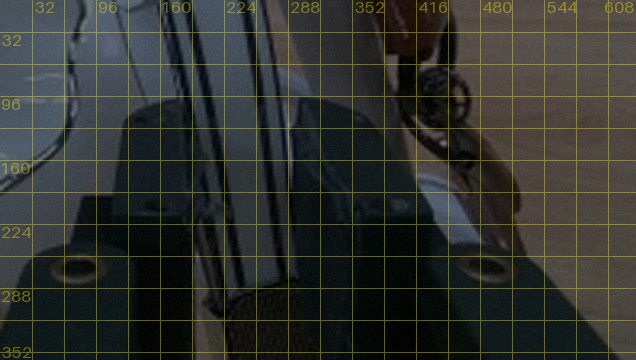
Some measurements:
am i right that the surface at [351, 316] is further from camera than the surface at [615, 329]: No
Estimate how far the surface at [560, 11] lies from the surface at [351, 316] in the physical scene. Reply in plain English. Straight-line distance, the surface at [351, 316] to the surface at [560, 11]: 25.2 centimeters.
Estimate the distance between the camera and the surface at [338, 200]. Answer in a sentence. The surface at [338, 200] has a depth from the camera of 8.2 centimeters.
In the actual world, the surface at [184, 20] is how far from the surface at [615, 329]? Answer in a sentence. The segment joining the surface at [184, 20] and the surface at [615, 329] has a length of 17.4 centimeters.
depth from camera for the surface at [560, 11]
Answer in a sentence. The camera is separated from the surface at [560, 11] by 30.0 centimeters.
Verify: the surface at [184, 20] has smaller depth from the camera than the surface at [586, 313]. Yes
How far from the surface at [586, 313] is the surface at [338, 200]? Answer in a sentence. The segment joining the surface at [338, 200] and the surface at [586, 313] has a length of 16.3 centimeters.
